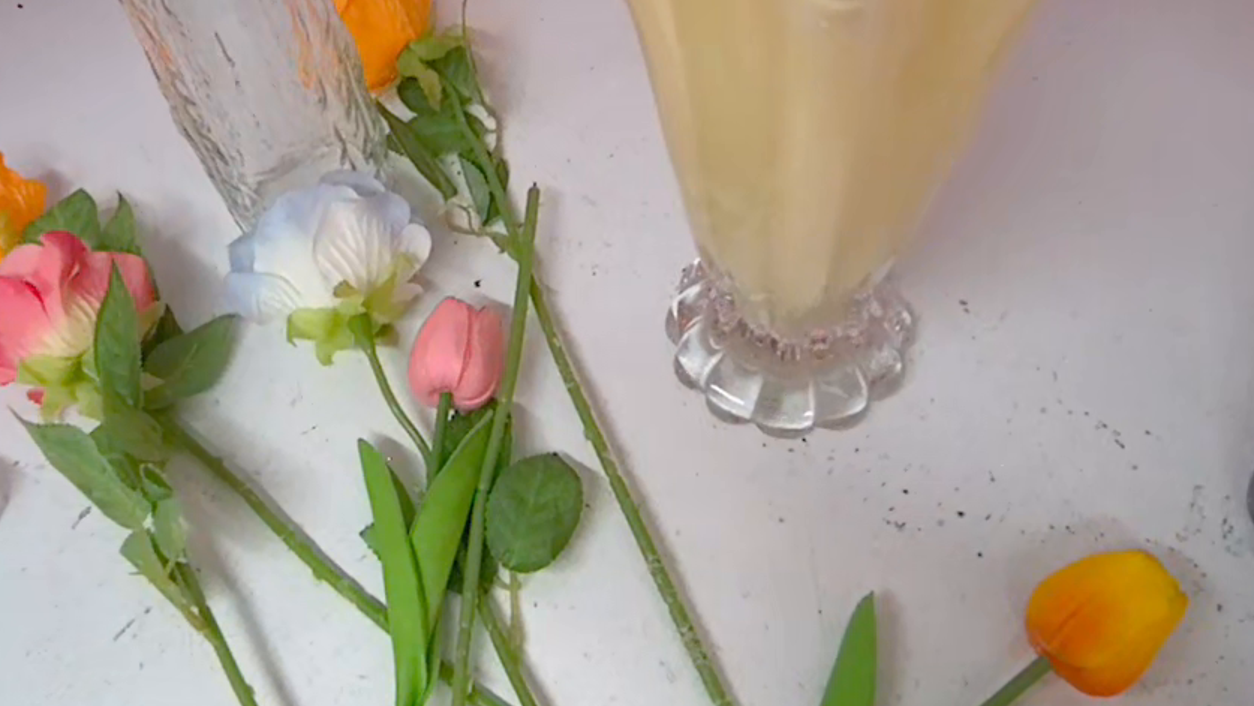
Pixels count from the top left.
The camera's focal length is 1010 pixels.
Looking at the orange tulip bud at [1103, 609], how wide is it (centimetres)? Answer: about 4.5 centimetres
